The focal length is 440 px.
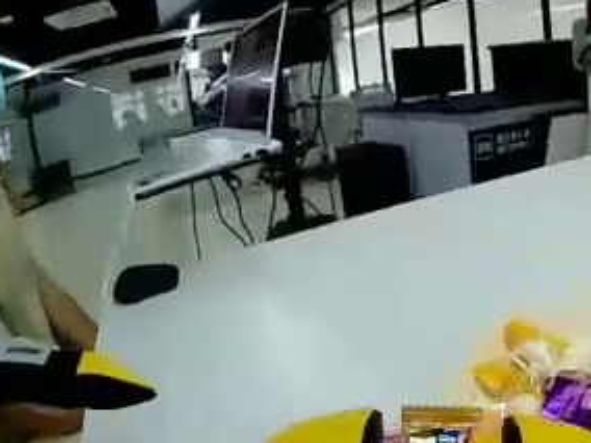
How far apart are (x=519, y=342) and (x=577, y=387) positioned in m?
0.076

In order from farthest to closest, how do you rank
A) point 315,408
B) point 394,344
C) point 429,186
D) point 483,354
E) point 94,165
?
1. point 94,165
2. point 429,186
3. point 394,344
4. point 315,408
5. point 483,354

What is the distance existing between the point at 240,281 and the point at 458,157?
1878mm

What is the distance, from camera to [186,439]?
0.303 metres

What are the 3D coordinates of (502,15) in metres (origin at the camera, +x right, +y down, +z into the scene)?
(1.828, -1.983, 3.479)

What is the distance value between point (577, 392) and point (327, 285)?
327mm

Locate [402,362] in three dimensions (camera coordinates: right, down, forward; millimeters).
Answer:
(83, 117, 341)

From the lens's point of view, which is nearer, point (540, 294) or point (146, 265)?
point (540, 294)

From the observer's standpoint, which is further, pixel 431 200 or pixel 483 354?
pixel 431 200

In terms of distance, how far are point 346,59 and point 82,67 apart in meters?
3.811

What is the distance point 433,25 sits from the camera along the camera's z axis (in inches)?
171.36

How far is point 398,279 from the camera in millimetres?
484

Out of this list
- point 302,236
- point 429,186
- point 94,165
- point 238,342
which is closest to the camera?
point 238,342

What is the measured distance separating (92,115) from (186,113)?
1.370m

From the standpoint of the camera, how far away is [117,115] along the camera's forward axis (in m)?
5.584

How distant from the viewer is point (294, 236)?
69.6cm

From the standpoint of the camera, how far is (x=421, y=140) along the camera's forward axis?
2.408 metres

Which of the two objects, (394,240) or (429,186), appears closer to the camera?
(394,240)

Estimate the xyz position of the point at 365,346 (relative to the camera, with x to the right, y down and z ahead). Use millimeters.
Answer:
(58, 111, 376)

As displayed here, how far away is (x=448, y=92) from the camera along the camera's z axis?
281.9 centimetres

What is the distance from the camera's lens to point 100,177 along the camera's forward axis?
5660 mm

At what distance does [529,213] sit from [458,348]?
0.359 metres

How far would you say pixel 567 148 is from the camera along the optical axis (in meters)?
2.213
